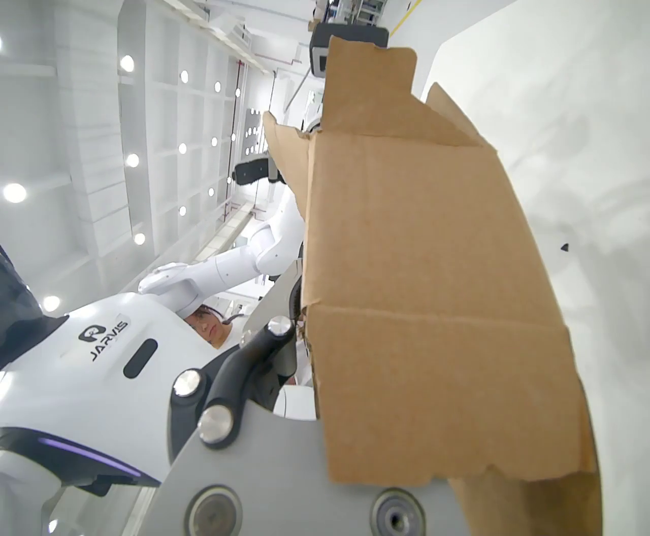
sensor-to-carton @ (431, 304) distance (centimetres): 6.0
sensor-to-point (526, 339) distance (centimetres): 5.6
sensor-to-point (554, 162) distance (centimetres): 22.8
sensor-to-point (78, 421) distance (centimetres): 27.6
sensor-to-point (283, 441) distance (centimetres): 5.3
